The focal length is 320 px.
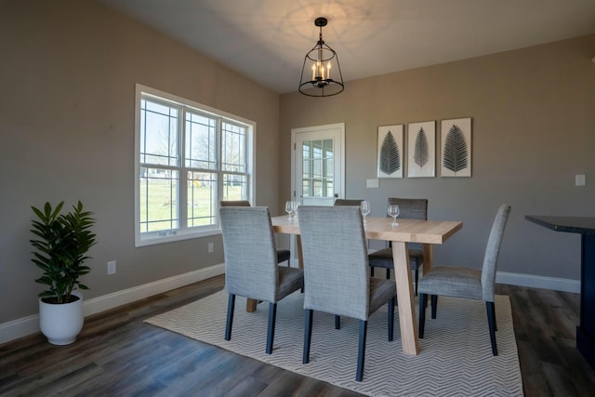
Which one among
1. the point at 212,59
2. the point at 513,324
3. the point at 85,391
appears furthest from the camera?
the point at 212,59

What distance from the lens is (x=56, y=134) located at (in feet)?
7.96

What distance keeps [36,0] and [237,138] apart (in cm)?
244

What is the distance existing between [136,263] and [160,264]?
0.90 ft

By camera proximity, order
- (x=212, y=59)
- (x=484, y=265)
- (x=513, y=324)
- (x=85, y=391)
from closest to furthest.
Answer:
1. (x=85, y=391)
2. (x=484, y=265)
3. (x=513, y=324)
4. (x=212, y=59)

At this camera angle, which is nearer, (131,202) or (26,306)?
(26,306)

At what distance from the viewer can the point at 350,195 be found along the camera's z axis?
14.9ft

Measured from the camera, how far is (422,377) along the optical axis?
1754 millimetres

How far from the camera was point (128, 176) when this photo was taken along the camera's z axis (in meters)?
2.96

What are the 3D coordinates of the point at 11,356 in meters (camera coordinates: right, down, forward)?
(-1.76, 0.97, 1.97)

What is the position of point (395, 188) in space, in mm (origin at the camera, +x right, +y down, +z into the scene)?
(1298, -135, 4238)

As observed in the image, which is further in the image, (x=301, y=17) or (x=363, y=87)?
(x=363, y=87)

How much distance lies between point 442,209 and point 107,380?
3.69 meters

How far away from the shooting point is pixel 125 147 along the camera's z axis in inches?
115

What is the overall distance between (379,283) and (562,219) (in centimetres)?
115

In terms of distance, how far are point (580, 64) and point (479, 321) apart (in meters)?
2.88

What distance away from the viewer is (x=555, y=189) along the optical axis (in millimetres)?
3410

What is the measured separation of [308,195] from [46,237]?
3359mm

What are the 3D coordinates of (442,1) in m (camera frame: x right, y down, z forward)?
(1.20, -1.63, 2.64)

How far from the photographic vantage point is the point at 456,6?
8.88 feet

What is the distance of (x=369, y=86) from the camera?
14.4 ft

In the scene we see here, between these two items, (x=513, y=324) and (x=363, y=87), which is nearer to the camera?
(x=513, y=324)

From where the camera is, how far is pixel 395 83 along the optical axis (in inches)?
166
